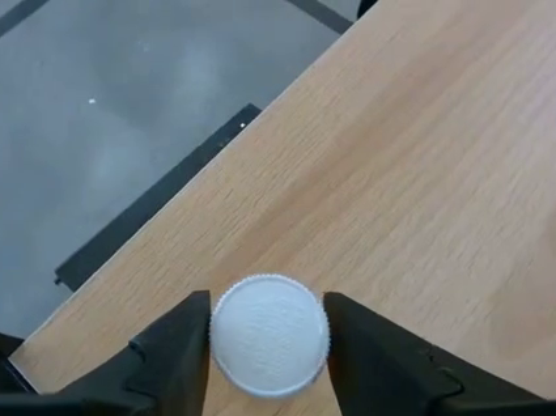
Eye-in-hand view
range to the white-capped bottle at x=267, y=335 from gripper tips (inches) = 0.9
